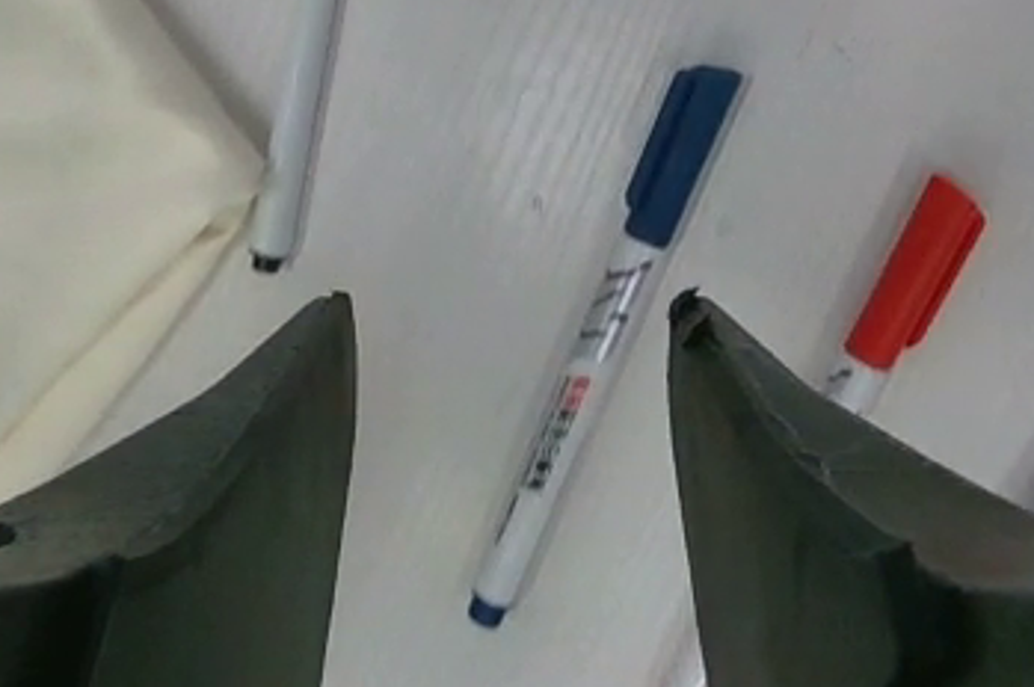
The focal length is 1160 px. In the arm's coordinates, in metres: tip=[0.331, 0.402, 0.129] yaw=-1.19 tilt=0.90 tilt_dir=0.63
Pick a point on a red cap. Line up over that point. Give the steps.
Red cap: at (943, 229)
Spot straight below the gripper: (657, 244)
Error right in the picture ≈ 0.059 m
Error up in the picture ≈ 0.004 m
Picture right, in the arm's axes = (cos(yaw), sin(yaw)) = (cos(-1.19), sin(-1.19)) = (0.372, -0.928)
Picture up, in the arm's axes = (-sin(yaw), cos(yaw)) = (0.928, 0.372)
Move = error right * picture right + error up * picture up = 0.059 * (0.372, -0.928) + 0.004 * (0.928, 0.372) = (0.026, -0.053) m
Goal = tip + move = (0.331, 0.402) + (0.026, -0.053) = (0.357, 0.349) m
Distance to move = sqrt(0.026^2 + (-0.053)^2) = 0.059 m
Already lined up (within 0.02 m)? 0.059 >= 0.02, so no
